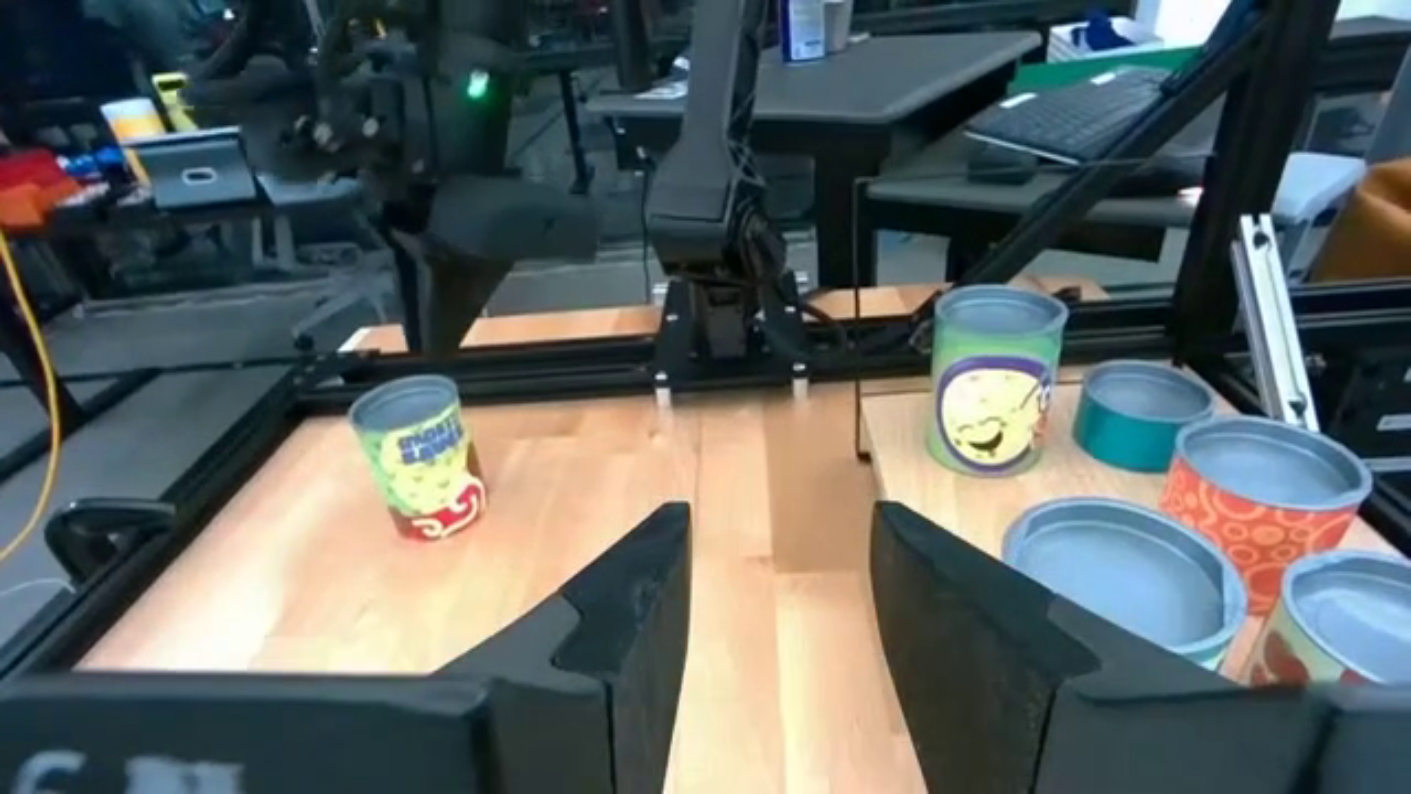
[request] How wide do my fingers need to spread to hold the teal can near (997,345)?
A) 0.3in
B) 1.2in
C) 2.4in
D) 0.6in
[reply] C) 2.4in
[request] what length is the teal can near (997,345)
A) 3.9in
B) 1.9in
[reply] A) 3.9in
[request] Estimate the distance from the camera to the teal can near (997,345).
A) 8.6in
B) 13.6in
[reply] B) 13.6in
